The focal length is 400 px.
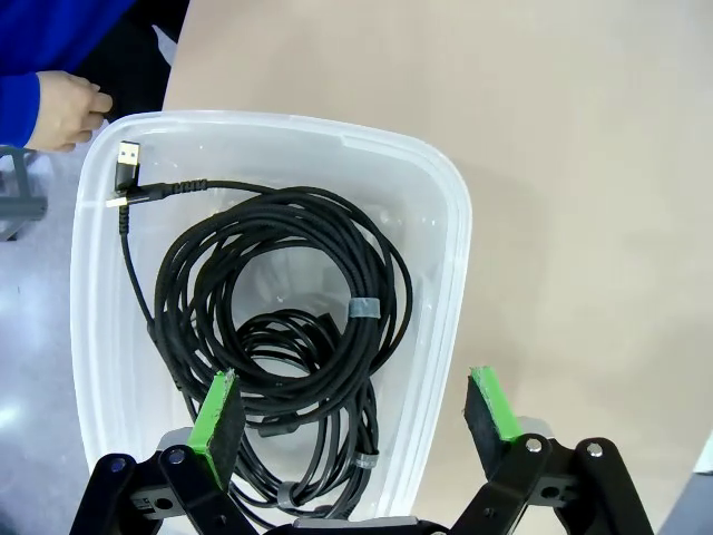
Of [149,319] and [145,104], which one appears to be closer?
[149,319]

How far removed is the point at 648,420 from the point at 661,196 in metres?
0.21

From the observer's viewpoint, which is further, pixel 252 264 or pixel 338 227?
pixel 252 264

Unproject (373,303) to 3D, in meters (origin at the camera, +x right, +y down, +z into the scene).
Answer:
(0.011, 0.016, 0.235)

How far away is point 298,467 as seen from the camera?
320mm

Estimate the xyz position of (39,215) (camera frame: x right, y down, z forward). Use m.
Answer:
(-1.246, -0.239, 1.239)

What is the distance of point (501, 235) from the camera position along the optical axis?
285 mm

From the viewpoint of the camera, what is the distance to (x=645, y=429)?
30.1 centimetres

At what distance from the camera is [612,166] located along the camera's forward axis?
10.56 inches

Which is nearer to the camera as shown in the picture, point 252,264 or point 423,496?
point 252,264

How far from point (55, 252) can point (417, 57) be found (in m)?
1.61

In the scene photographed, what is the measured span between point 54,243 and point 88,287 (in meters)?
1.51

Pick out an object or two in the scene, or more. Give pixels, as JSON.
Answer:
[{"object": "cables", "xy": [292, 336]}, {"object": "clear plastic bin", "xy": [446, 290]}]

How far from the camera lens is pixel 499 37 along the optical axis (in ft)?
0.85

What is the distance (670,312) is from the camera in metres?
0.28

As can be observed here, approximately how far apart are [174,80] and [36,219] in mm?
1460

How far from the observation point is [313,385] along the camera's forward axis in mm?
234

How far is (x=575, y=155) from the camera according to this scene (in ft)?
0.89
